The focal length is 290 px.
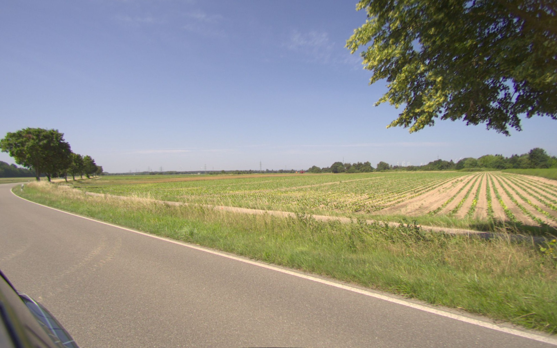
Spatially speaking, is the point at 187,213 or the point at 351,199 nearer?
the point at 187,213

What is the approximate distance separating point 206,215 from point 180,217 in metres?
1.03

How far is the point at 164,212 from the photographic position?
1131 cm

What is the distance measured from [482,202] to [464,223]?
553 inches

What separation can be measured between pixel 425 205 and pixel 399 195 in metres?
8.80

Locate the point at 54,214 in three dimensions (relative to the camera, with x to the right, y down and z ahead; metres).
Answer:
(-9.82, 1.79, 12.91)

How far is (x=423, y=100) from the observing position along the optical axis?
19.3 feet

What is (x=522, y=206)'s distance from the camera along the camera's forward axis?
58.8 feet

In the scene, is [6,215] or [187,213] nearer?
[187,213]

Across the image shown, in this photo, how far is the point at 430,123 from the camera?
5.88m

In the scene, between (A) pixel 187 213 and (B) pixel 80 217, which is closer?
(A) pixel 187 213

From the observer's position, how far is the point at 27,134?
50793mm

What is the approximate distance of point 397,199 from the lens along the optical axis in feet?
81.4

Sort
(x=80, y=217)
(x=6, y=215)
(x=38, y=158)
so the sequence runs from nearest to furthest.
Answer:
1. (x=80, y=217)
2. (x=6, y=215)
3. (x=38, y=158)

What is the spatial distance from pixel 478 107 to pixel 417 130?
1446 millimetres

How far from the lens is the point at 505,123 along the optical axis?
23.8 ft

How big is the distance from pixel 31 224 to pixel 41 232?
2323 mm

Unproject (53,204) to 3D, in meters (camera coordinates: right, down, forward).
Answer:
(-12.22, 1.72, 16.05)

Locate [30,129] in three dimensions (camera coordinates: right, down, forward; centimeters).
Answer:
(-4318, -743, 5120)

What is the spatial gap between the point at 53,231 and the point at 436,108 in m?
10.7

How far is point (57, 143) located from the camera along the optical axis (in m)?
53.3

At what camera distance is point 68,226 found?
31.0ft

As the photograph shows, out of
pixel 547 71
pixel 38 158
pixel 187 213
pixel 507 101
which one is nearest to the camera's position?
pixel 547 71
